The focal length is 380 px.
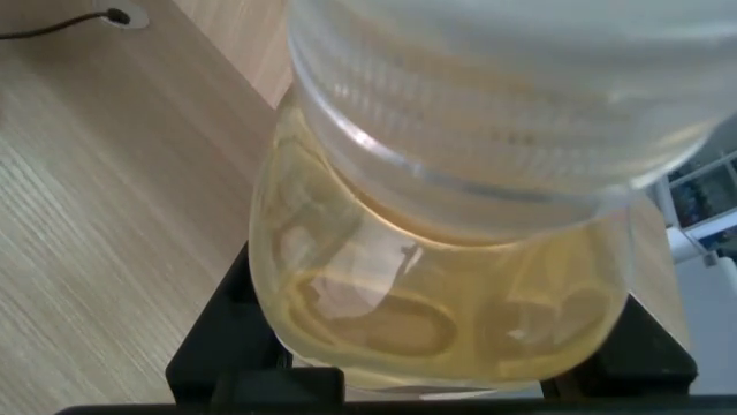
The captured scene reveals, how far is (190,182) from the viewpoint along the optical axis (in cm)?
39.1

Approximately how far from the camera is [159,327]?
30.7cm

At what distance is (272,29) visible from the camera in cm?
46.3

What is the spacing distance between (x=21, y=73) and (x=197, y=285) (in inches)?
10.24

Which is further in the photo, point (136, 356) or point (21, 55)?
point (21, 55)

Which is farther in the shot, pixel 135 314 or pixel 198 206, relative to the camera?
pixel 198 206

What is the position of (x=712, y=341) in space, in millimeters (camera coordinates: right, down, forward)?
(1496, 575, 1617)

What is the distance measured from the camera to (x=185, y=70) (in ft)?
1.550

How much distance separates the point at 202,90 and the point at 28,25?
16.9cm

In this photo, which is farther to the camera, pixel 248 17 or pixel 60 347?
pixel 248 17

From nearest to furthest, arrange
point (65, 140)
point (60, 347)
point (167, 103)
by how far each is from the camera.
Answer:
1. point (60, 347)
2. point (65, 140)
3. point (167, 103)

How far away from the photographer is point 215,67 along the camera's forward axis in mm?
509

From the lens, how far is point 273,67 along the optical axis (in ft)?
1.595

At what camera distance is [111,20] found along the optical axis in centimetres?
44.7

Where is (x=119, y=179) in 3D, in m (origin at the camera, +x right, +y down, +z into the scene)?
(-0.232, -0.028, 0.351)

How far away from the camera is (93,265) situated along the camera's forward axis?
304 mm

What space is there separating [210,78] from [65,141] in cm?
19.6

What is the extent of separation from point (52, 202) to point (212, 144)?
6.43 inches

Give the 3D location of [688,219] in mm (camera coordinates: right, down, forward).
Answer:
(1782, 60, 2065)

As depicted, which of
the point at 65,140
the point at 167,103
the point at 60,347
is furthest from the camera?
the point at 167,103

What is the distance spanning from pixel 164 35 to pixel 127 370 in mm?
412

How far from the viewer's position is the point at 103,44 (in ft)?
1.383

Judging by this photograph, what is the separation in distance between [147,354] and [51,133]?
8.66 inches
